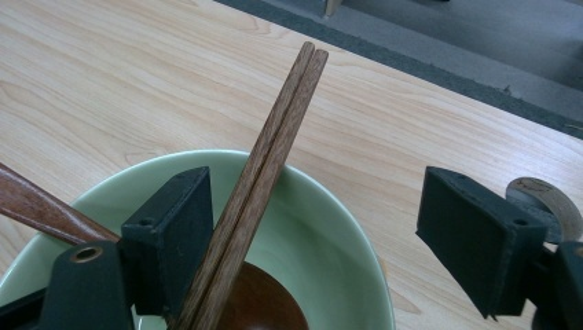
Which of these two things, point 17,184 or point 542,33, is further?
point 542,33

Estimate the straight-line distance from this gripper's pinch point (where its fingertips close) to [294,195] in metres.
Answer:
0.017

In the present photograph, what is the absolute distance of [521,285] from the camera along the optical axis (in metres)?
0.064

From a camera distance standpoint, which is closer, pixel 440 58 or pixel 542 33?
pixel 440 58

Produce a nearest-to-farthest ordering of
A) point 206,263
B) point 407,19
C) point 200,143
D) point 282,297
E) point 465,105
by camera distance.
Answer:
point 206,263 → point 282,297 → point 200,143 → point 465,105 → point 407,19

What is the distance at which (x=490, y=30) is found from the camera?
1.398 meters

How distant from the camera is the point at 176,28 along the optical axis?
10.82 inches

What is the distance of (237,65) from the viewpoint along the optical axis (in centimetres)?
25.4

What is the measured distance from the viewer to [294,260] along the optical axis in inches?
5.65

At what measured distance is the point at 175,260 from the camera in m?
0.068

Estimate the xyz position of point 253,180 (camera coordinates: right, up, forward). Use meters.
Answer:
(-0.013, -0.006, 0.107)

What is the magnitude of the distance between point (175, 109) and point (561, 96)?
1.527 m

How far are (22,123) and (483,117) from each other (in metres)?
0.346

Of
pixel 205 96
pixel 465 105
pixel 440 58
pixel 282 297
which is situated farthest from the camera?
pixel 440 58

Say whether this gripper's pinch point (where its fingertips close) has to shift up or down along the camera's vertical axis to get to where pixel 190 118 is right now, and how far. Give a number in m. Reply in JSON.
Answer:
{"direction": "up", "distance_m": 0.040}

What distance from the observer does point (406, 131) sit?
0.751 feet

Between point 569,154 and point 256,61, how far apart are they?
0.261 metres

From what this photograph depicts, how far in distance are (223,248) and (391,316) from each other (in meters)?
0.057

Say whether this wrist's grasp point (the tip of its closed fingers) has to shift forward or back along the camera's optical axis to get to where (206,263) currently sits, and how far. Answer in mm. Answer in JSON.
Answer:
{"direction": "back", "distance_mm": 33}

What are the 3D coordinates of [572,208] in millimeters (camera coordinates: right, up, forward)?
(193, -30, 203)

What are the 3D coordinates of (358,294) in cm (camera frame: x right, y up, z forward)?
(2.5, -4.8, 11.0)

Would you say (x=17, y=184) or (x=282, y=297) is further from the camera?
(x=282, y=297)

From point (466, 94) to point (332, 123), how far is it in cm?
114.9

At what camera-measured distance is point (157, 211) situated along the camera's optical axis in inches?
2.65

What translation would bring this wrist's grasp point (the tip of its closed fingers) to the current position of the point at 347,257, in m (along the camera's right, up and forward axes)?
(0.013, -0.029, 0.003)

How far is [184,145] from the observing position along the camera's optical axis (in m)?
0.205
